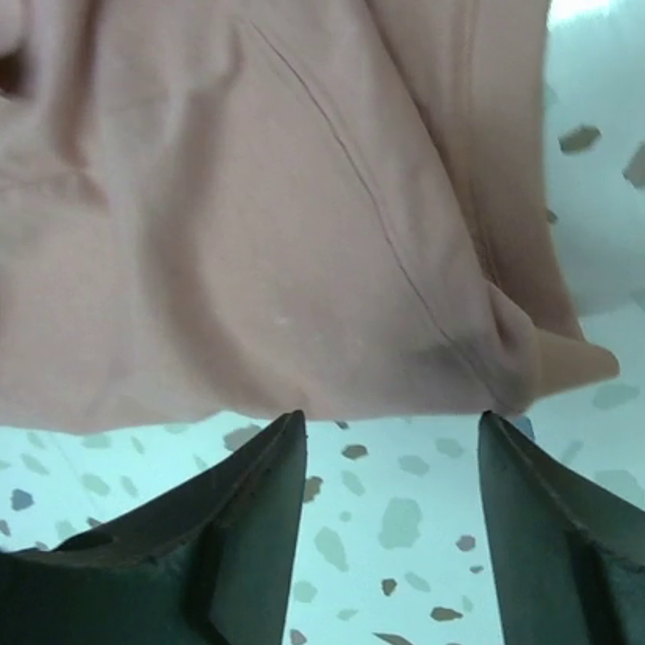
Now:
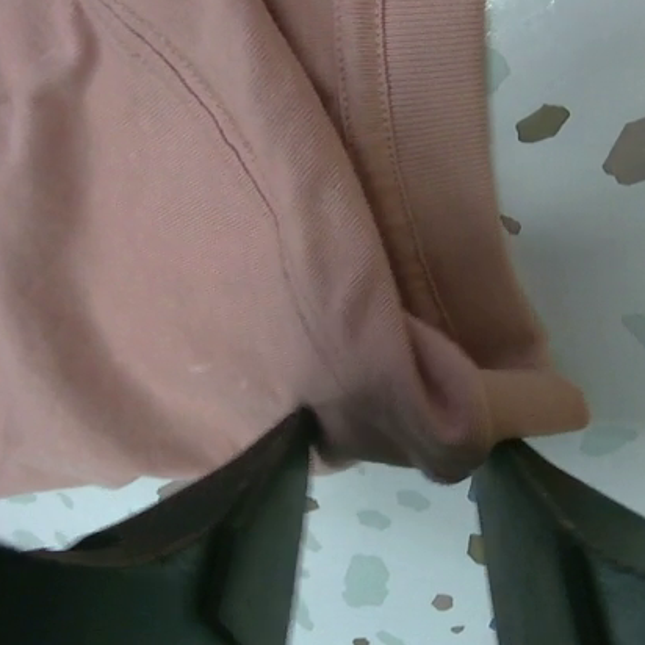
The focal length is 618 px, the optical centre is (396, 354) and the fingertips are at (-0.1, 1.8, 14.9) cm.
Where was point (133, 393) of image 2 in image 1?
[225, 339]
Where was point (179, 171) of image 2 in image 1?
[298, 162]
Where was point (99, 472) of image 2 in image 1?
[194, 407]
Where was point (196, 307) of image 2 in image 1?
[290, 269]
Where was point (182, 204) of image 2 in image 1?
[293, 186]
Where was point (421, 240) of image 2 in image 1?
[486, 225]
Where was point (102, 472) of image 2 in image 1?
[197, 407]
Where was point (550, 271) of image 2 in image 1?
[578, 253]
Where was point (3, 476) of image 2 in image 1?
[99, 412]
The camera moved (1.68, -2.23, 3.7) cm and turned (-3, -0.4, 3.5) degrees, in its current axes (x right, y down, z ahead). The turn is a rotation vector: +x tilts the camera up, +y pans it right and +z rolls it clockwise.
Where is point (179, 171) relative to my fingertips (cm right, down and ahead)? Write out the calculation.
Match in image 1: (298, 162)
Lens distortion: small
Corrected for the turn = (298, 162) rotated by (3, 0.4, -3.5) degrees = (288, 133)
Disparity in x = 288 − 179 = 109 px
Pixels from centre = 288 − 396 = -108 px
Depth = (focal length × move right − pixels from centre × move ahead) ÷ disparity = (618 × 1.68 − (-108) × 3.7) ÷ 109 = (1038.24 − (-399.6)) ÷ 109 = 1437.84 ÷ 109 = 13.2 cm
Right of the camera = (x − centre x) × depth ÷ focal length = (179 − 396) × 13.2 ÷ 618 = -4.6 cm
Down from the camera = (y − centre y) × depth ÷ focal length = (171 − 354) × 13.2 ÷ 618 = -3.9 cm
From the fingertips = (right, down, depth) − fingertips = (-4.6, -3.9, 13.2) − (-0.1, 1.8, 14.9) = (-4.5, -5.7, -1.7) cm
Between the fingers? no
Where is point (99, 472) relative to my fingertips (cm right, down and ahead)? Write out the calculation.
Match in image 1: (194, 407)
Lens distortion: small
Corrected for the turn = (194, 407) rotated by (3, 0.4, -3.5) degrees = (202, 386)
Disparity in x = 202 − 99 = 103 px
Pixels from centre = 202 − 396 = -194 px
Depth = (focal length × move right − pixels from centre × move ahead) ÷ disparity = (618 × 1.68 − (-194) × 3.7) ÷ 103 = (1038.24 − (-717.8)) ÷ 103 = 1756.04 ÷ 103 = 17.0 cm
Right of the camera = (x − centre x) × depth ÷ focal length = (99 − 396) × 17.0 ÷ 618 = -8.2 cm
Down from the camera = (y − centre y) × depth ÷ focal length = (472 − 354) × 17.0 ÷ 618 = 3.2 cm
From the fingertips = (right, down, depth) − fingertips = (-8.2, 3.2, 17.0) − (-0.1, 1.8, 14.9) = (-8.1, 1.4, 2.1) cm
Between the fingers? no
